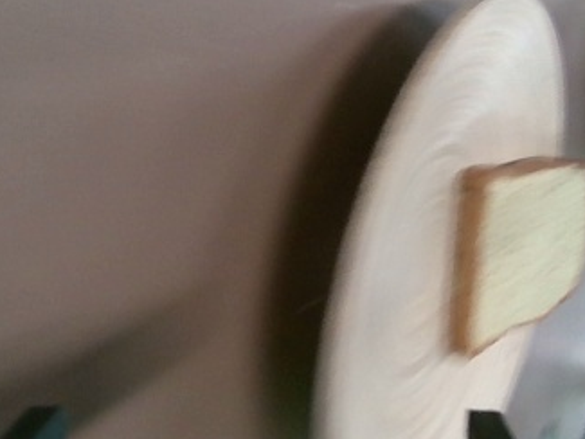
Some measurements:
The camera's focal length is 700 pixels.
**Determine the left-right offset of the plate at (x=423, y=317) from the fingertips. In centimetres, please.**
right: 6.9 cm

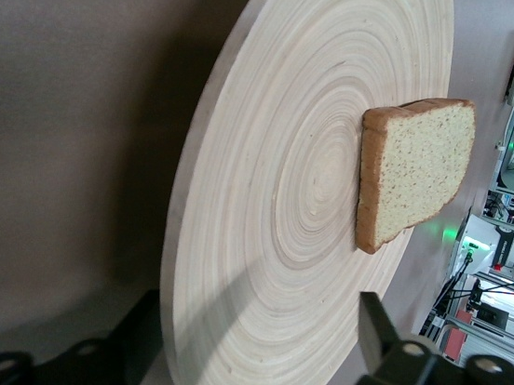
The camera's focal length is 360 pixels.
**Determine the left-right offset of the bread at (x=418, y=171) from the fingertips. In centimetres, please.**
right: 11.7 cm

